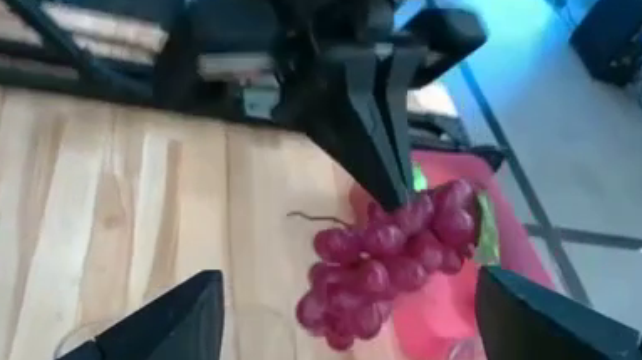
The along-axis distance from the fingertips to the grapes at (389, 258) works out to 14 cm.
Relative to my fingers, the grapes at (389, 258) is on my right.
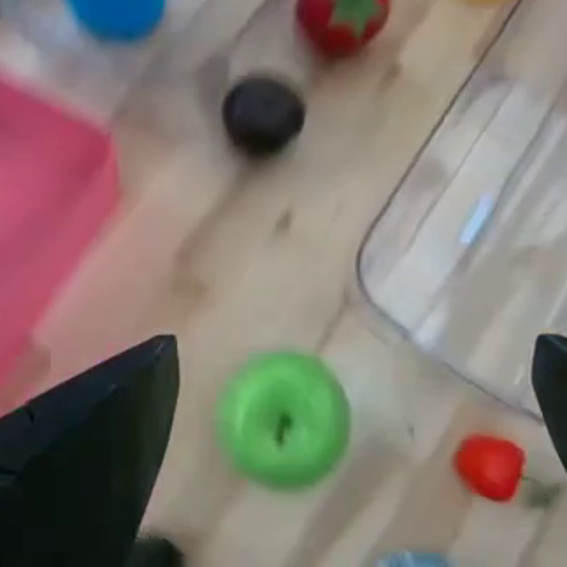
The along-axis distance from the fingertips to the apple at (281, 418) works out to 17 cm.
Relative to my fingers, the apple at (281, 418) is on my left.
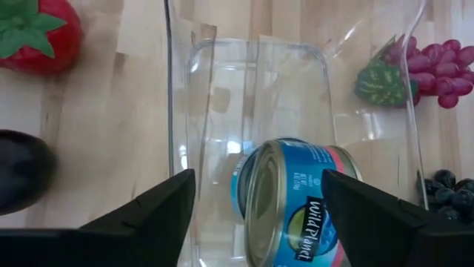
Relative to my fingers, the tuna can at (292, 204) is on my right.
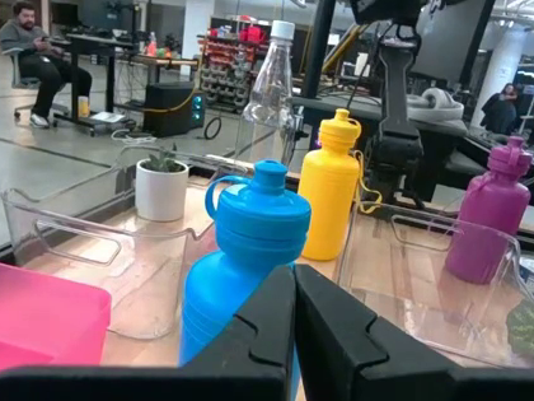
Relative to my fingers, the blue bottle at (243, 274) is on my left.
